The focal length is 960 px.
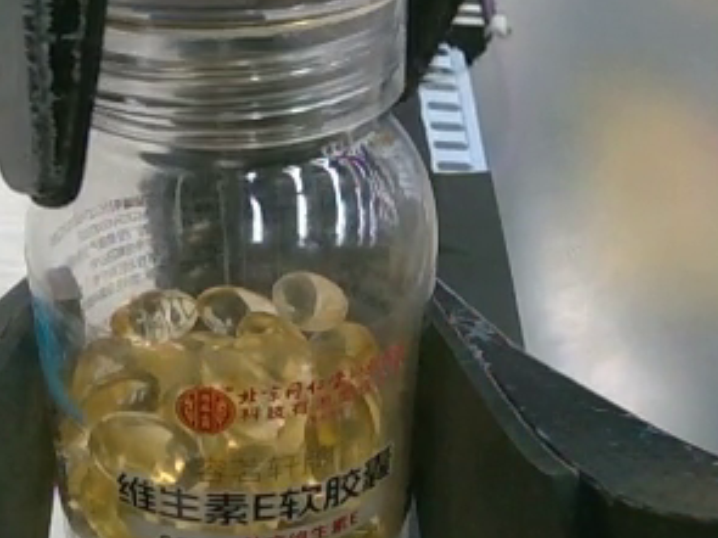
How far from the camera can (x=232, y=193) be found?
0.336 ft

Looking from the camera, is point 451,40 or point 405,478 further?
point 451,40

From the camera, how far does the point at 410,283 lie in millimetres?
118

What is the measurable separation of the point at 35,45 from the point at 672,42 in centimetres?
50.9

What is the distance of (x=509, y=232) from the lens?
0.46 meters

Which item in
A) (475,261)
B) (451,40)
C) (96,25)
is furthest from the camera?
(451,40)

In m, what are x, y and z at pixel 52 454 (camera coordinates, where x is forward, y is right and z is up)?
(0.127, -0.041, -0.025)

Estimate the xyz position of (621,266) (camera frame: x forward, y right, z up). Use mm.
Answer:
(478, 125, 2)

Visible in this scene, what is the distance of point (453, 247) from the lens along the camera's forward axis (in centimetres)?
44.7

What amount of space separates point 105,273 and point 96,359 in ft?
0.04

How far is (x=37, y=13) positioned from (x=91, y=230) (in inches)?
1.19

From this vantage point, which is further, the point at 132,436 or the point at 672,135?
the point at 672,135

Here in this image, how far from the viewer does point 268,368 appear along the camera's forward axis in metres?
0.11

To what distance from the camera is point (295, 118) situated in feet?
0.33

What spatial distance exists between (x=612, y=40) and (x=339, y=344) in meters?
0.46

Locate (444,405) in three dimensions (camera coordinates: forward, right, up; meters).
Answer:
(0.118, 0.010, -0.016)

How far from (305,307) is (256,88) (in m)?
0.03

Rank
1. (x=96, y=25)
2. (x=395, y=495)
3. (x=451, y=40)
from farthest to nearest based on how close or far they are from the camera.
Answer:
1. (x=451, y=40)
2. (x=395, y=495)
3. (x=96, y=25)

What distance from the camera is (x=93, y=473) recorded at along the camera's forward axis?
11.8 centimetres

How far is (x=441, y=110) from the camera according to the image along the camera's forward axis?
0.47m

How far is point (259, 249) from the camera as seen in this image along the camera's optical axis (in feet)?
0.34

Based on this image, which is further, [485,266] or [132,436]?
[485,266]

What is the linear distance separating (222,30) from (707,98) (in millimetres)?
491
